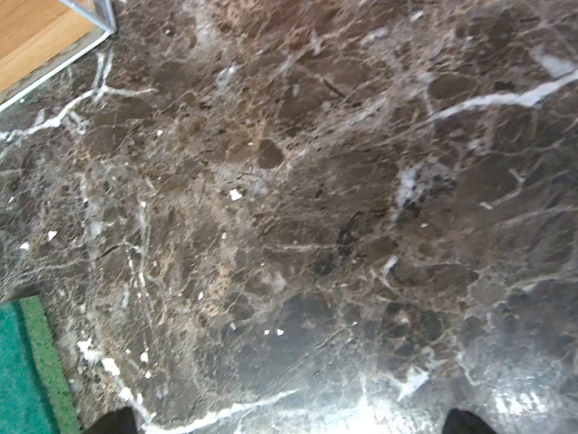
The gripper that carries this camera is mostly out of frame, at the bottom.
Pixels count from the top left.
1. Say whether the arm needs to shift left or right to align with the green sponge at [7, 360].
Left
2. Along the line the hand is pointing, how far ahead of the fingertips does the green sponge at [7, 360] lie?
Approximately 4.5 inches
